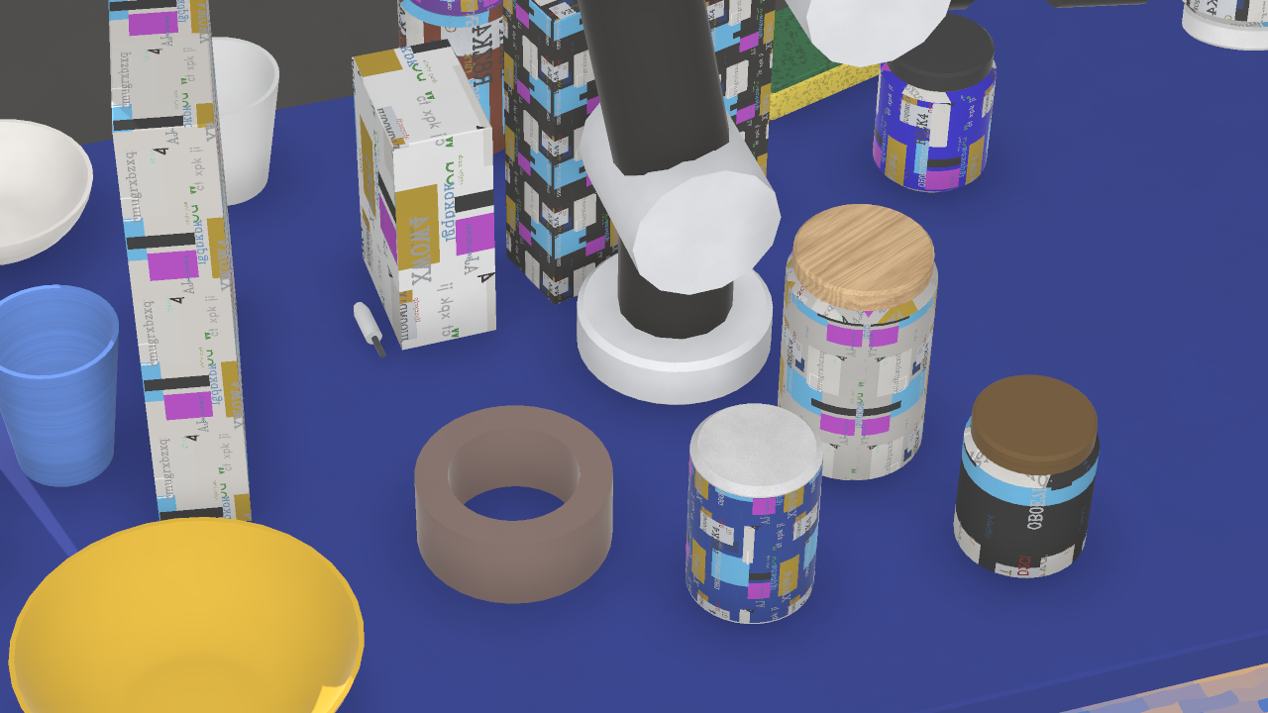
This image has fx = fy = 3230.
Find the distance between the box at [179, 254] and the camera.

5.7 ft

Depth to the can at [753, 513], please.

5.8 ft

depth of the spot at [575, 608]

6.0 ft

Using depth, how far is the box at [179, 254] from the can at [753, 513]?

1.1 ft

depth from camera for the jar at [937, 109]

6.8 ft

